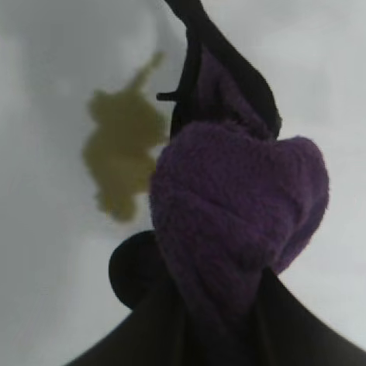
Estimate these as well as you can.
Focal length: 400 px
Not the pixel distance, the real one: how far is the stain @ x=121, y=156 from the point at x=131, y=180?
~14 millimetres
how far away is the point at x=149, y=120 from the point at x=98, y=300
~105 millimetres
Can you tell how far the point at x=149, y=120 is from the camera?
~208 millimetres
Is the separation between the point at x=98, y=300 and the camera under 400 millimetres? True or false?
True
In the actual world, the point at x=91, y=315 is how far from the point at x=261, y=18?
~184 millimetres
